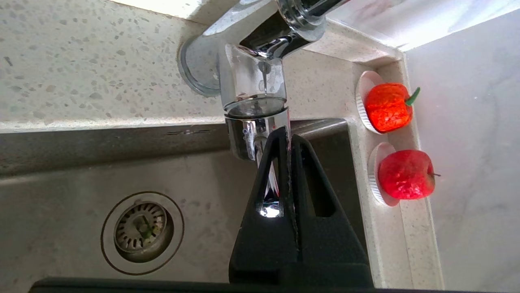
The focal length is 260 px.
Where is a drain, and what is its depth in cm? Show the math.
Pixel: (143, 226)
Opposite edges: (101, 233), (183, 233)
Size in the image = 183 - 101 = 82 px
Actual size ≈ 11.7 cm
Distance from the camera = focal length · actual size / size in the image = 260 · 11.7 / 82 = 37.1 cm
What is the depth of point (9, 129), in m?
0.135
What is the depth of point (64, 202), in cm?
33.7
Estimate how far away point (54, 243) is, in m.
0.325
